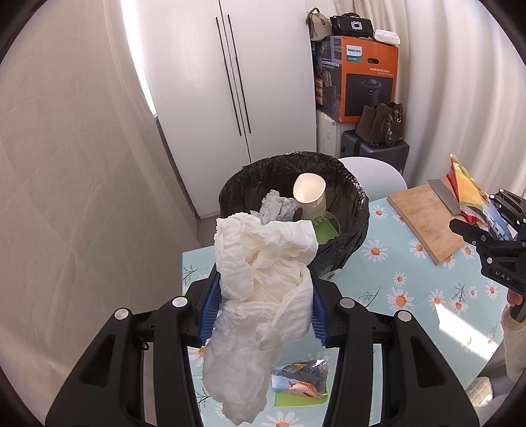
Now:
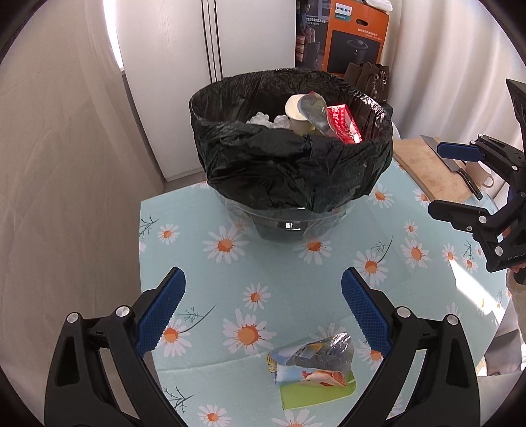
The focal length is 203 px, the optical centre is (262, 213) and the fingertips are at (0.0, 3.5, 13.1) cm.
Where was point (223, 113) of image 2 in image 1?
[244, 195]
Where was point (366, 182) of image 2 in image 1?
[338, 262]
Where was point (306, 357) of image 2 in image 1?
[291, 372]
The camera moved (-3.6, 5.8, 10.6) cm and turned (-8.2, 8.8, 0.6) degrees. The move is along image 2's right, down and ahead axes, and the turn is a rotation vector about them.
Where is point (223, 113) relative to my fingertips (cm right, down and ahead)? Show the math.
In image 1: (244, 195)
Lens distortion: too large to triangulate
Estimated depth ≈ 26.9 cm
Right of the camera ≈ -5.8 cm
Down from the camera ≈ -14.7 cm
From the fingertips = (right, down, depth) - fingertips = (-5.8, -14.7, 26.9) - (0.0, 3.5, 13.1) = (-5.8, -18.2, 13.8) cm
Between the fingers? no
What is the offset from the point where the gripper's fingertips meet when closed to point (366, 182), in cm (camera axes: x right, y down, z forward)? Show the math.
In image 1: (338, 262)
Lens distortion: large, but it has little effect on this depth
With the camera's turn undone = (338, 262) rotated by (8.2, -8.8, -0.6) degrees = (303, 230)
Parallax in x = 303 - 366 = -63 px
Pixels from centre = 303 - 262 = 41 px
Depth = (focal length · move right - pixels from centre · move ahead) / parallax = (203 · (-3.6) - 41 · 10.6) / (-63) = (-730.8 - 434.6) / (-63) = -1165.4 / (-63) = 18.5 cm
Right of the camera ≈ 10.5 cm
Down from the camera ≈ -3.2 cm
From the fingertips = (right, down, depth) - fingertips = (10.5, -3.2, 18.5) - (0.0, 3.5, 13.1) = (10.5, -6.7, 5.4) cm
Between the fingers? no
